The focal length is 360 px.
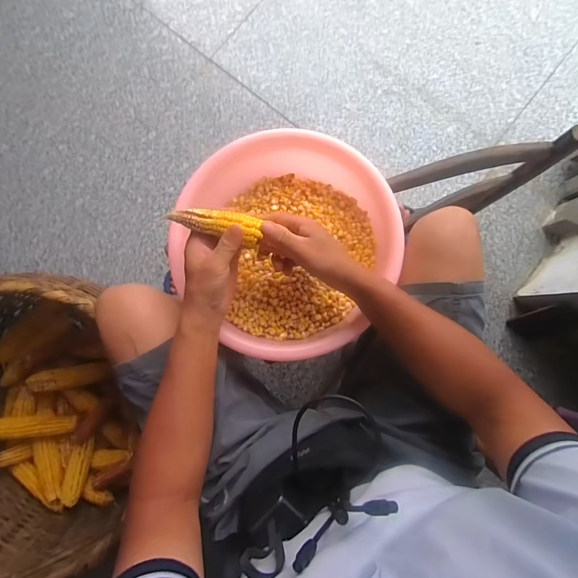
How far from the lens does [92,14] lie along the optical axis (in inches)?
39.72

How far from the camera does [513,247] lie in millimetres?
940

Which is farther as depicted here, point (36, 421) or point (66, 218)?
point (66, 218)

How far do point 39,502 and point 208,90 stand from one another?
1.076 meters

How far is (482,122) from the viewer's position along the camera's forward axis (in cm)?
96.8

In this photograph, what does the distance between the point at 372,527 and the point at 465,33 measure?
1.208 m

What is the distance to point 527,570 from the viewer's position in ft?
0.799

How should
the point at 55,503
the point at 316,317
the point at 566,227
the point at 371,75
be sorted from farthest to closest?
1. the point at 371,75
2. the point at 566,227
3. the point at 55,503
4. the point at 316,317

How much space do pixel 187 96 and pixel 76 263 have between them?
552 millimetres

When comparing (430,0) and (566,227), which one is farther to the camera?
(430,0)

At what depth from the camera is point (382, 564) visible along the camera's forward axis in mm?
283

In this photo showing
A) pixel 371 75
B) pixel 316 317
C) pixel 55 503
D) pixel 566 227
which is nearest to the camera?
pixel 316 317

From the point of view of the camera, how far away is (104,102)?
99.8 centimetres

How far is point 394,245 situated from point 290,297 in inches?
6.48

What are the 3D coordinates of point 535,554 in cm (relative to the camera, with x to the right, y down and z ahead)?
(17.3, 18.6, 25.0)

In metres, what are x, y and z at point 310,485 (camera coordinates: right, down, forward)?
(0.026, 0.236, 0.429)

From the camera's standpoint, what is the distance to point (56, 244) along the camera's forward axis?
0.979 meters

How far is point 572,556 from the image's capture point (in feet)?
0.778

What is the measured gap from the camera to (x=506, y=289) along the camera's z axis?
93.4 centimetres

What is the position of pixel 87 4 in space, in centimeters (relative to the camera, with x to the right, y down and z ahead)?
(-57.2, -80.6, 101.0)

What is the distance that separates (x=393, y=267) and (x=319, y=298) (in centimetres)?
11.4

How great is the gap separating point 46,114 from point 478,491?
4.211 ft

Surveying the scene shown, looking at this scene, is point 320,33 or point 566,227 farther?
point 320,33
